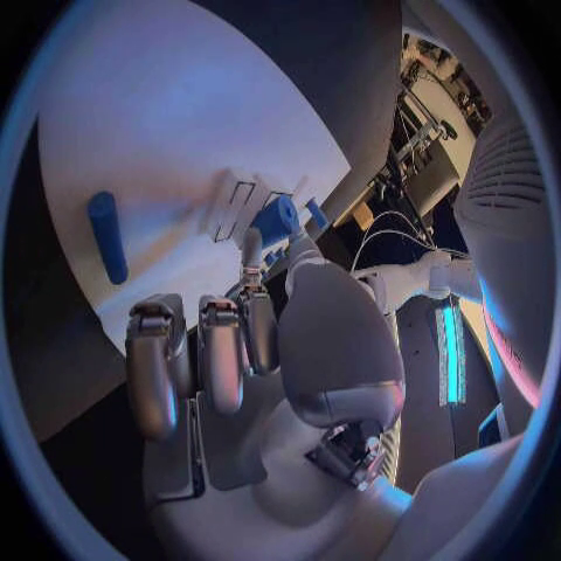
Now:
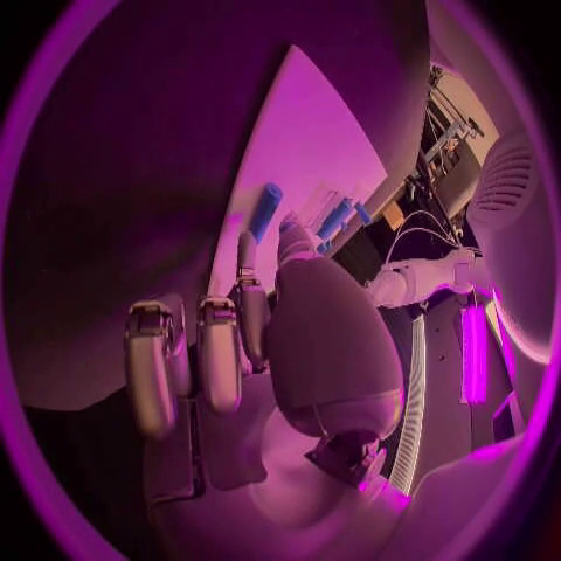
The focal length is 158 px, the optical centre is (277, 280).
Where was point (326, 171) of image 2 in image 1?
[232, 154]
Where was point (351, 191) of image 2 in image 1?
[297, 186]
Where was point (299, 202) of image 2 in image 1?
[197, 210]
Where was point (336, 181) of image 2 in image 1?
[262, 172]
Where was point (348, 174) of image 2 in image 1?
[286, 161]
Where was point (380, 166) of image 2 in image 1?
[340, 155]
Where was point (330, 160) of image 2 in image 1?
[233, 135]
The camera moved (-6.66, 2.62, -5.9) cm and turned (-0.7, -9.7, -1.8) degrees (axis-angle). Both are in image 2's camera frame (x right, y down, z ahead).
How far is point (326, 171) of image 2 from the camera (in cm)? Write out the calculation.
Match in image 1: (232, 154)
Lens distortion: too large to triangulate
Estimated depth ≈ 15.4 cm
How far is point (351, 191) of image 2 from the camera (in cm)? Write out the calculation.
Match in image 1: (297, 186)
Lens distortion: too large to triangulate
Estimated depth ≈ 23.8 cm
